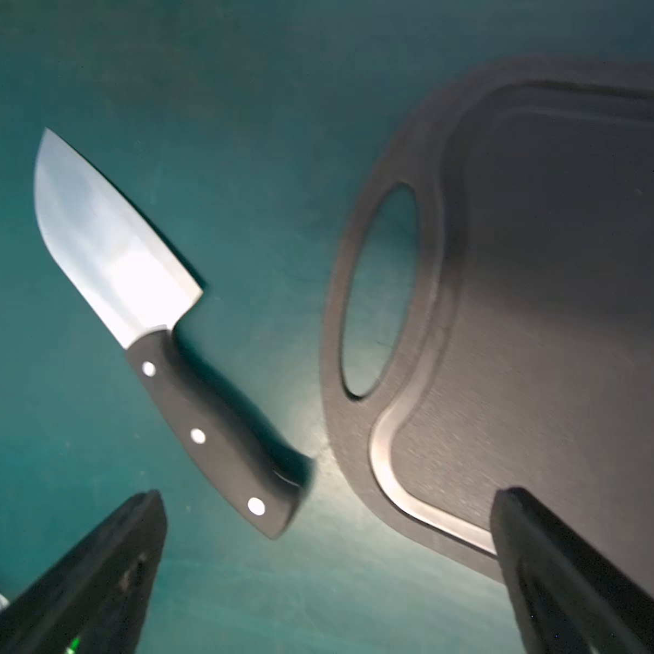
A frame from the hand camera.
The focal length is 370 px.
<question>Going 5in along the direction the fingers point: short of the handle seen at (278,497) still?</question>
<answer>No</answer>
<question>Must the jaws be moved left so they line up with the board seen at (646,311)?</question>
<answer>No</answer>
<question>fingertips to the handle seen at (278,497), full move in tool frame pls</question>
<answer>25mm left, then 70mm down, then 67mm forward</answer>
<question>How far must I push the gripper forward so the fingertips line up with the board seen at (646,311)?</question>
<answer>Approximately 65mm</answer>
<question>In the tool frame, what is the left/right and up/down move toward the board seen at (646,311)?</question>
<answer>120mm right, then 29mm up</answer>
